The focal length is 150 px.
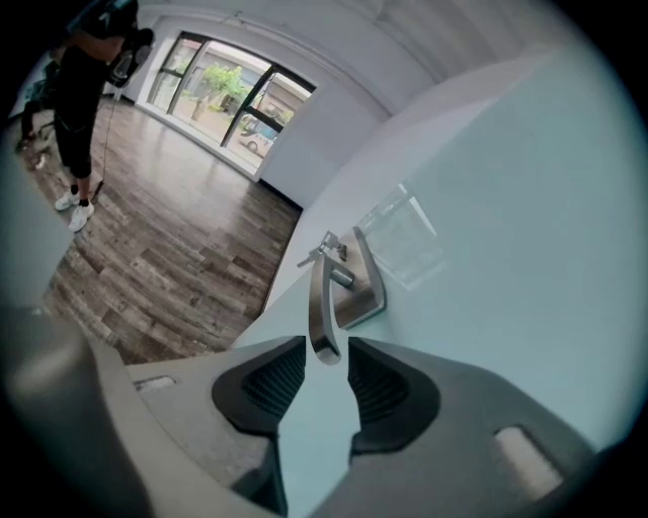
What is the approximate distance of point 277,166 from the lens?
82.71 inches

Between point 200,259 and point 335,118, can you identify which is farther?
point 335,118

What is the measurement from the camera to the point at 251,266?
1290mm

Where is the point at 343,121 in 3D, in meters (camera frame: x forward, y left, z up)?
(1.649, -0.238, 1.867)

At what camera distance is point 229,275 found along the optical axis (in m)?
1.091

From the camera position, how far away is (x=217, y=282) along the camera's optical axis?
0.986m

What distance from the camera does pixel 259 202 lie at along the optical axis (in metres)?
1.958

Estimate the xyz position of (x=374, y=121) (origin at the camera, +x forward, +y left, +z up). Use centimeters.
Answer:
(159.0, -64.2, 185.1)

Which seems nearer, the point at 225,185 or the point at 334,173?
the point at 225,185

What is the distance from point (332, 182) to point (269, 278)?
136.9 cm

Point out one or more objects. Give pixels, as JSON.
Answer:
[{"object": "lever", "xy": [321, 298]}]

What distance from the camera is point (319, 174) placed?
210.5 cm

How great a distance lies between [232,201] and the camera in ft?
5.234

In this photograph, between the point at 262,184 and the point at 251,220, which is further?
the point at 262,184

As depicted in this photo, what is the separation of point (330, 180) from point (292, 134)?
897mm

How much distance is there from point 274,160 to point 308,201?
0.842 metres

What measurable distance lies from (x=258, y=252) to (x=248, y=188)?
3.950ft

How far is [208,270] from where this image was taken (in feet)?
3.224
